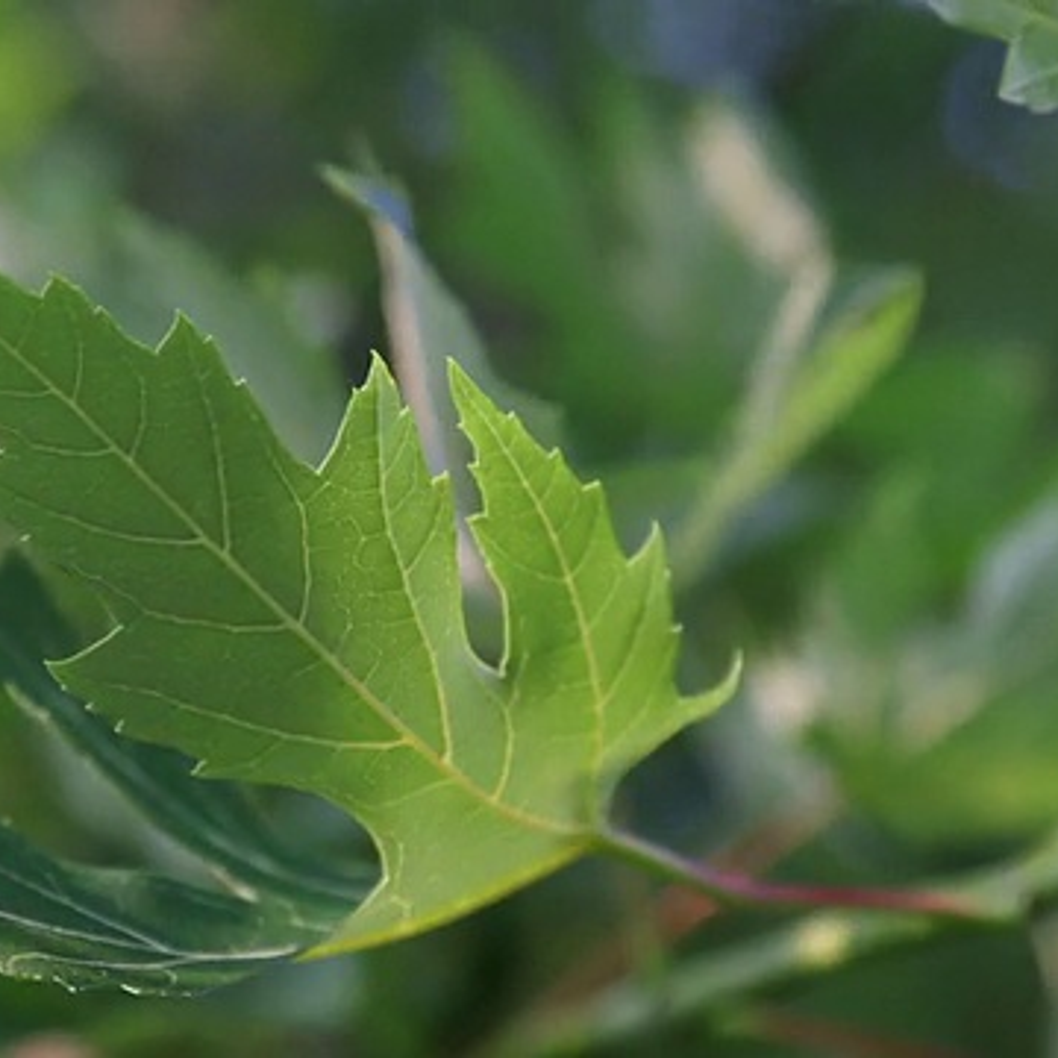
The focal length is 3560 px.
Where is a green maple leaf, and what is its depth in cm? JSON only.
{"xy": [186, 656], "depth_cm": 29.1}
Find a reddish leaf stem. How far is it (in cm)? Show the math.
Location: (792, 891)
Opposite edges: (601, 847), (1003, 921)
Size in the image = sqrt((1003 - 601)**2 + (921 - 847)**2) = 409 px
True size ~ 3.8 cm
Distance from the camera = focal length * true size / size in the image = 3560 * 3.8 / 409 = 33.1 cm
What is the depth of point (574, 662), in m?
0.302
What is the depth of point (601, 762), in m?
0.307
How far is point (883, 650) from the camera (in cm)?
43.4
